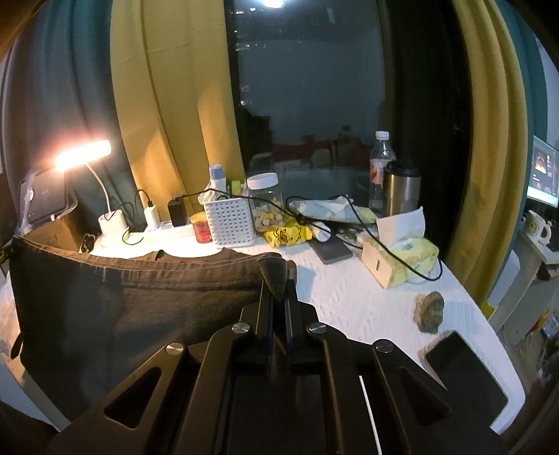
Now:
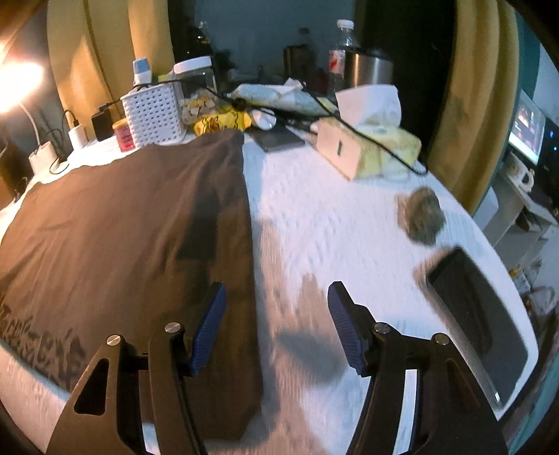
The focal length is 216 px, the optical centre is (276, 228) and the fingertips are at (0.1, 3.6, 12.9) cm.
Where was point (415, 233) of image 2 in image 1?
[423, 327]
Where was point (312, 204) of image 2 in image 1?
[357, 308]
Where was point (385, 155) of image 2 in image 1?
[409, 270]
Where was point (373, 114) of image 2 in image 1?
[403, 236]
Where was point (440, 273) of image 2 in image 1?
[435, 353]
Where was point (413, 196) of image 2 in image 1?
[427, 297]
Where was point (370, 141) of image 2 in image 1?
[399, 261]
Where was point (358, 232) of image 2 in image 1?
[385, 327]
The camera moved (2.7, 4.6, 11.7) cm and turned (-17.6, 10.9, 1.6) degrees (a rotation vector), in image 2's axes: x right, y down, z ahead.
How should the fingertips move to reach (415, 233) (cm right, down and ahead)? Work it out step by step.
In image 1: (423, 327)
Lens distortion: too large to triangulate
Depth by eye ≈ 17.2 cm
Right of the camera ≈ 13.0 cm
Down from the camera ≈ 0.5 cm
From the fingertips = (right, down, depth) − fingertips = (13.0, 0.5, 17.2) − (0.1, 3.6, 12.9) = (12.9, -3.1, 4.3) cm
Would the fingertips close on that exact spot? no
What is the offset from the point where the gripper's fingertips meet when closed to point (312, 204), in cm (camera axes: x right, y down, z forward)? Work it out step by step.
In image 1: (357, 308)
Lens distortion: too large to triangulate
Depth by eye ≈ 21.2 cm
Right of the camera = (x − centre x) × depth ÷ focal length = (312 − 276) × 21.2 ÷ 216 = 3.5 cm
Down from the camera = (y − centre y) × depth ÷ focal length = (204 − 228) × 21.2 ÷ 216 = -2.4 cm
From the fingertips = (right, down, depth) − fingertips = (3.5, -2.4, 21.2) − (0.1, 3.6, 12.9) = (3.4, -6.0, 8.3) cm
Would the fingertips close on that exact spot? no
